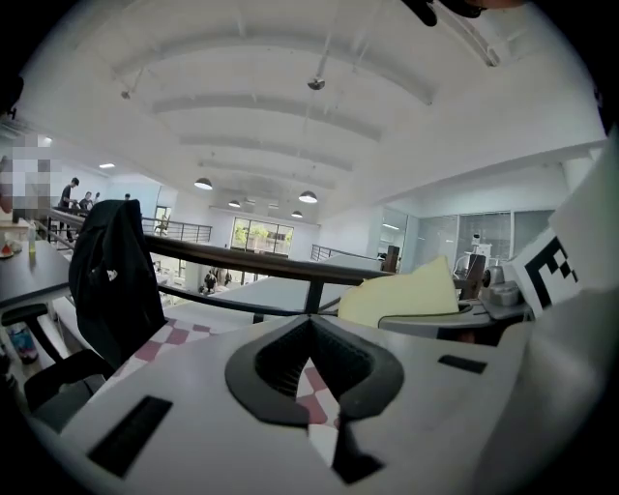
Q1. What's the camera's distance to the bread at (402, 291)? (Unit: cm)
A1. 11.9cm

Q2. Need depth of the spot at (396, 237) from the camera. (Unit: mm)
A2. 3669mm

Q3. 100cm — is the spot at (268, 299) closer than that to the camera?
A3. no

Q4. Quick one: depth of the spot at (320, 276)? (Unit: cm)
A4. 57.5cm

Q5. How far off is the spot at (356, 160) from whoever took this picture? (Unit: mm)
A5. 3483mm

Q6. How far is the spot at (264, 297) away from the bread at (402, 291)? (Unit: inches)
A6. 80.7in

